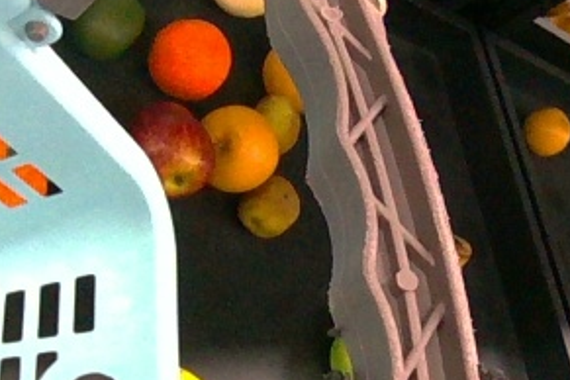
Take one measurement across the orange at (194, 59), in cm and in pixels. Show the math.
Physical size ≈ 7.4 cm
Opposite edges: (149, 59), (230, 59)
Size in pixels = 230 - 149 = 81 px
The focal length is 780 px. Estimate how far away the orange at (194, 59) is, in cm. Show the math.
Depth = focal length * physical size / size in pixels = 780 * 7.4 / 81 = 71.3 cm
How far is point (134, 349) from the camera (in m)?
0.27
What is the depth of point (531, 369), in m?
1.00
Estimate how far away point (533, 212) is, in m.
1.06
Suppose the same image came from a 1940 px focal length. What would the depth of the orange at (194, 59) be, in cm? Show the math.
Depth = focal length * physical size / size in pixels = 1940 * 7.4 / 81 = 177.2 cm
